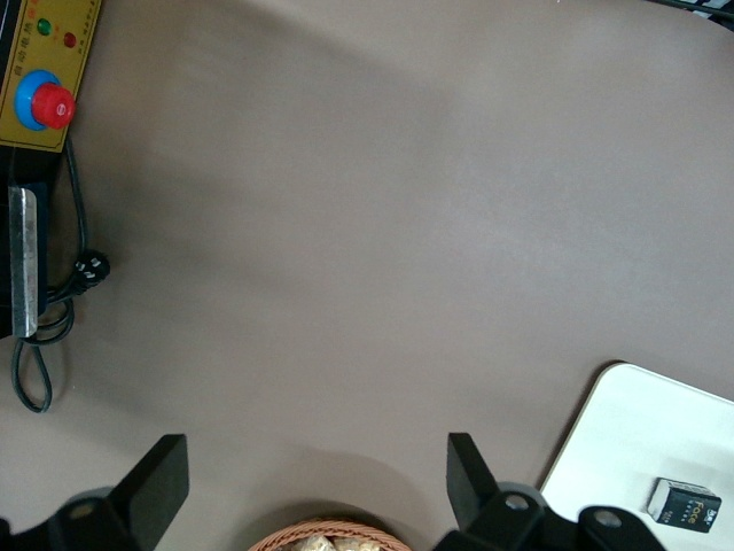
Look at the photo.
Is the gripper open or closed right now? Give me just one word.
Open
What's the depth to pixel (549, 123)? No need to be exact.
Approx. 48 cm
Estimate how far from the lens the box at (685, 503) is. No need to be exact.
Approx. 53 cm
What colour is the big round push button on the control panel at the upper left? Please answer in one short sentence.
The big push button is red.
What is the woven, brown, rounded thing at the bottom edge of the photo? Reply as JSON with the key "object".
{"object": "basket"}
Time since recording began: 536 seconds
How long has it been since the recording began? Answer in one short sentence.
It has been 536 seconds since the recording began.
